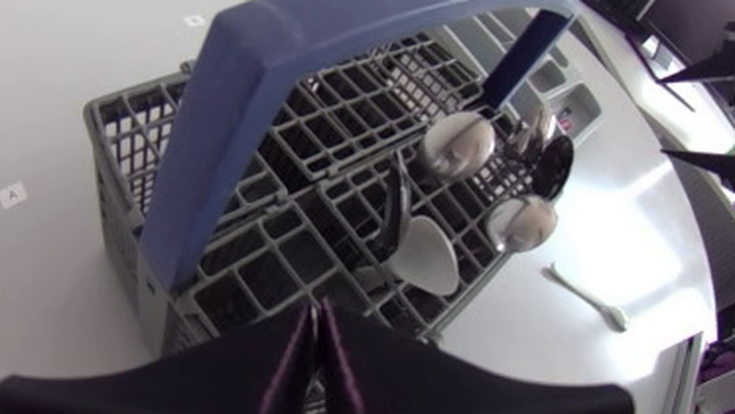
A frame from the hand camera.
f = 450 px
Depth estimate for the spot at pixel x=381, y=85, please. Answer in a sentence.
It's about 22.3 centimetres away.
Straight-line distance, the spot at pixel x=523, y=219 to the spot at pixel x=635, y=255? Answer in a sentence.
It's about 41.8 centimetres.
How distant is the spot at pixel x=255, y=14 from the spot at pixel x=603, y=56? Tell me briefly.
Close to 116.3 centimetres.
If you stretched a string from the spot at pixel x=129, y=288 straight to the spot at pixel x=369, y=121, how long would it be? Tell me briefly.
~15.4 centimetres
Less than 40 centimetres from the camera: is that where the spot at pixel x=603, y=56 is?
Nope.
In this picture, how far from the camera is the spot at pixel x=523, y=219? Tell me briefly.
19.9 centimetres from the camera.
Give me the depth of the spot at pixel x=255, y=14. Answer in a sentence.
The camera is 7.2 centimetres from the spot at pixel x=255, y=14.
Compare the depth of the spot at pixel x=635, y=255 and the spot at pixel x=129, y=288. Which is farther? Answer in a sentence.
The spot at pixel x=635, y=255 is the farther one.
